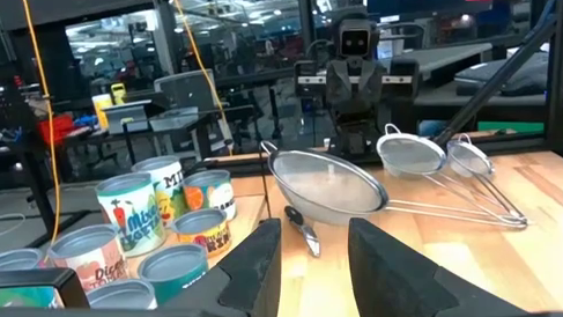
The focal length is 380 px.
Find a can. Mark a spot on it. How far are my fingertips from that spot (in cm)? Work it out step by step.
Where the fingertips would meet: pixel (313, 232), depth ≈ 11.0 cm
Can: pixel (127, 199), depth ≈ 42.0 cm
Forward = object depth - fingertip depth = 42.0 - 11.0 = 31.0 cm
Right of the fingertips ≈ -18.0 cm
Down from the fingertips ≈ 1.8 cm
Distance = √(forward² + right² + down²) = √(31.0² + (-18.0)² + 1.8²) = 35.9 cm
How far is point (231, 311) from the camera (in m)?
0.057
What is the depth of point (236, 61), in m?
3.373
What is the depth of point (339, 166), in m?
0.613
